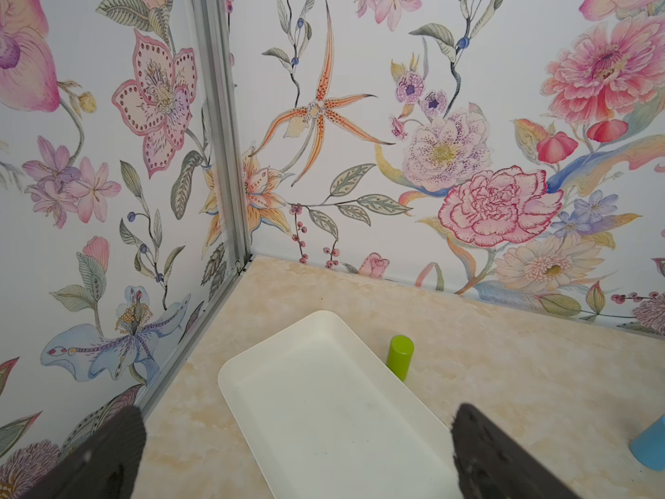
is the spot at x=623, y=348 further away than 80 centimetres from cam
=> no
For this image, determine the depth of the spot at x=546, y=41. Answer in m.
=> 0.402 metres
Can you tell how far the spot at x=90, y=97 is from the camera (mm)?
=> 292 millimetres
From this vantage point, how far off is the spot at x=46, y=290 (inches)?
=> 11.1 inches
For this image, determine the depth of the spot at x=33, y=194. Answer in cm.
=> 25.6 centimetres
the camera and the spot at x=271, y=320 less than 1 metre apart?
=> yes
